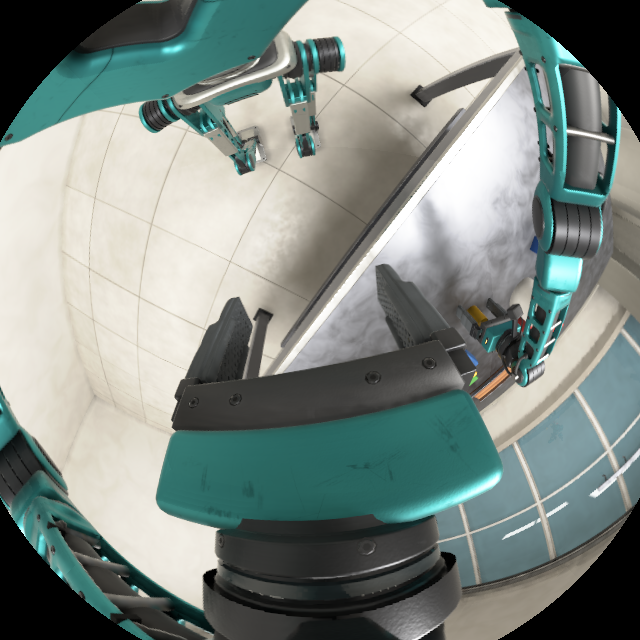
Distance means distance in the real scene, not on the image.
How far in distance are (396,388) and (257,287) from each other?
135.8 centimetres

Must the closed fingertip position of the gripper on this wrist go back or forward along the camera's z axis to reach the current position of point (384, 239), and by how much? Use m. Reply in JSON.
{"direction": "forward", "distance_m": 0.204}

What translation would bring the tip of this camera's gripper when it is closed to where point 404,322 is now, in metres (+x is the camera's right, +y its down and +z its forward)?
(0.045, 0.017, -0.058)

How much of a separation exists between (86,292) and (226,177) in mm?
1672

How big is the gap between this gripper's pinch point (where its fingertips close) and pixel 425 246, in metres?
0.325

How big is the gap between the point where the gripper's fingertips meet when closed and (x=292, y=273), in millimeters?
1183

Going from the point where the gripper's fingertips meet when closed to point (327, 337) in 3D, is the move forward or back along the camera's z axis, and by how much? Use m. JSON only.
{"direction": "forward", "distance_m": 0.333}

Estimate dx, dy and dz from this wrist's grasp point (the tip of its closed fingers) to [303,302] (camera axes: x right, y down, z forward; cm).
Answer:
(-10.0, -9.7, 127.0)

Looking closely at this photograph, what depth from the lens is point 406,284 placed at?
0.113m

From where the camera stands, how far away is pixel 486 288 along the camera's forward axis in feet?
1.427

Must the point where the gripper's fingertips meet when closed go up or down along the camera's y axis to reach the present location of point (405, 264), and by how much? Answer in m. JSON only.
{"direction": "up", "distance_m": 0.090}

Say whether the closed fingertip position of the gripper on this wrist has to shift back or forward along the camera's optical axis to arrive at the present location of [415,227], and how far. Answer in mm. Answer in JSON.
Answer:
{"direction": "forward", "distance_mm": 195}

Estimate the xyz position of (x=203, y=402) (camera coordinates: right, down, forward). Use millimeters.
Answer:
(-40, 28, 65)

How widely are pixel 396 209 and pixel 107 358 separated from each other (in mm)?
2886

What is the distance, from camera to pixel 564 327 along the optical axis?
0.587 metres

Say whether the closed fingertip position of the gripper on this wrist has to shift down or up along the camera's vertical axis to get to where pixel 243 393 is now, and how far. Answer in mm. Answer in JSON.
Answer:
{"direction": "down", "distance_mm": 40}

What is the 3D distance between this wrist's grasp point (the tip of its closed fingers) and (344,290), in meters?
0.270

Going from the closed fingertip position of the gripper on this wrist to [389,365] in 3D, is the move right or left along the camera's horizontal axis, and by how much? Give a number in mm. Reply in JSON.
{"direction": "right", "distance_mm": 28}

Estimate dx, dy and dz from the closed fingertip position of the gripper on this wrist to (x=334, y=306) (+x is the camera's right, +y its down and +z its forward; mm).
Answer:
(36, -11, 281)

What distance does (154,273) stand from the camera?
1.182 m
